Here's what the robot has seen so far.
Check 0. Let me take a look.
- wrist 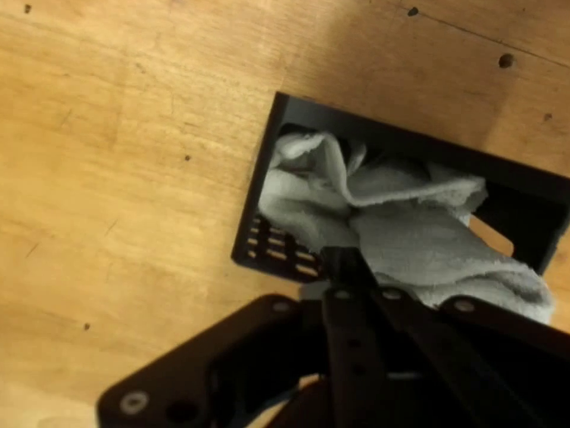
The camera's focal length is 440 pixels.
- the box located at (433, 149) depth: 0.18 metres
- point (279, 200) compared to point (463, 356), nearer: point (463, 356)
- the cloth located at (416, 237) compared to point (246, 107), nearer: the cloth located at (416, 237)
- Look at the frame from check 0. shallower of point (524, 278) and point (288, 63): point (524, 278)
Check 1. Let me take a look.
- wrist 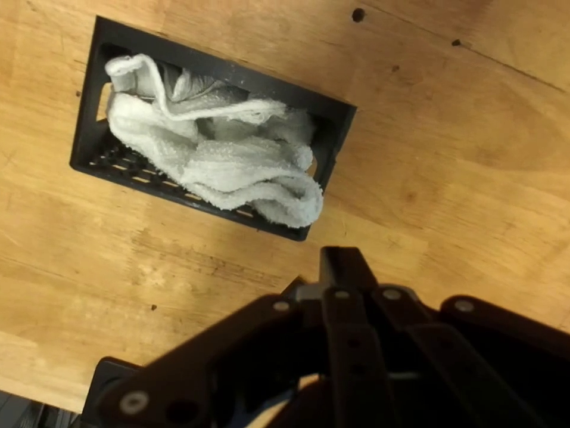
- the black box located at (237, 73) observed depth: 0.21 metres
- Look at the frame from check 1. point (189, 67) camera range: 0.21 metres
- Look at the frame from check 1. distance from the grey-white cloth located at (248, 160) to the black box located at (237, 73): 0.04 metres
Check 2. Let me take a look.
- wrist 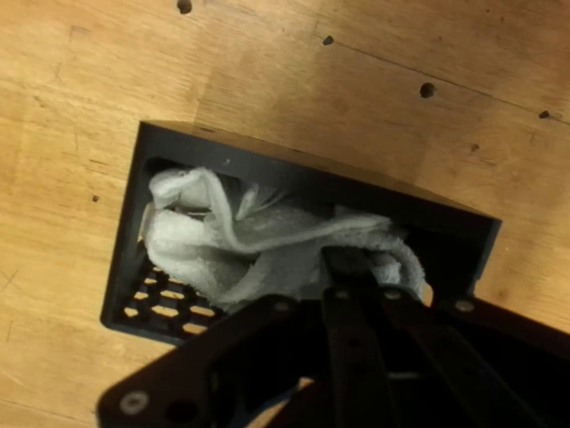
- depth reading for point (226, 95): 0.27 metres
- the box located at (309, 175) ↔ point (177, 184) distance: 0.05 metres
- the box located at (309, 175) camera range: 0.15 metres
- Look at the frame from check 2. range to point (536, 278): 0.31 metres
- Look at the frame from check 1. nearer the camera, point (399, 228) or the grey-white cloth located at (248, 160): the grey-white cloth located at (248, 160)
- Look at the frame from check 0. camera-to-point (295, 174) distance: 0.23 metres
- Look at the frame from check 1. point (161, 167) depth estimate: 0.24 metres
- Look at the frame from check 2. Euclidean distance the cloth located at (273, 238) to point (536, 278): 0.23 metres
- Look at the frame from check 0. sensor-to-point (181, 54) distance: 0.29 metres
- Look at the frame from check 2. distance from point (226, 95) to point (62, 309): 0.18 metres
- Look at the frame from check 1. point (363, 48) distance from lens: 0.33 metres
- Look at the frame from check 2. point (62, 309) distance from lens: 0.30 metres
